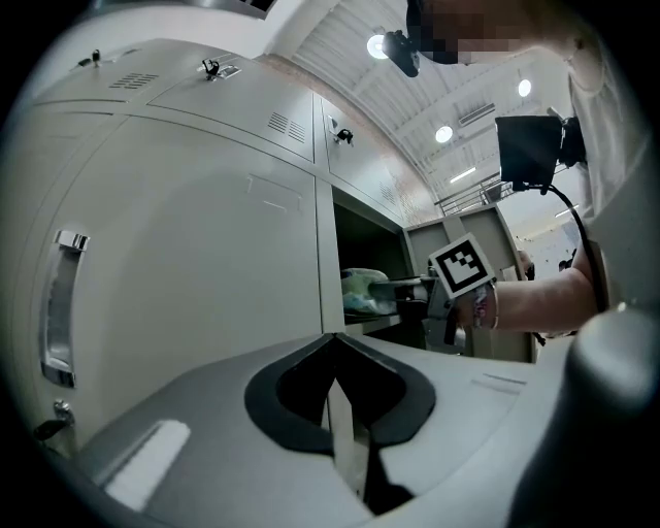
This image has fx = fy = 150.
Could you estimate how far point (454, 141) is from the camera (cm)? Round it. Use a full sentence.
The scene depth at point (454, 141) is 338 centimeters.
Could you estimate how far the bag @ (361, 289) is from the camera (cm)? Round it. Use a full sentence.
The scene depth at the bag @ (361, 289) is 29 centimeters.
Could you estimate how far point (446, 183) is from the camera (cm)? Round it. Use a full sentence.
The scene depth at point (446, 183) is 451 centimeters.
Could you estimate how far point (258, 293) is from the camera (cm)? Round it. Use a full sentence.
The scene depth at point (258, 293) is 11 centimeters.
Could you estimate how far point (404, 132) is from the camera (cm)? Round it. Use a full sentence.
The scene depth at point (404, 132) is 338 centimeters.
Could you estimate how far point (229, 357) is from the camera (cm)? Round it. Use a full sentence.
The scene depth at point (229, 357) is 9 centimeters.
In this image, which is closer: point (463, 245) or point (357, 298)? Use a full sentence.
Of point (463, 245) and point (357, 298), the lower depth value goes to point (463, 245).
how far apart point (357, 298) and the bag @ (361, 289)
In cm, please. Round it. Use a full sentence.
The bag @ (361, 289) lies at a distance from point (357, 298) of about 2 centimeters.
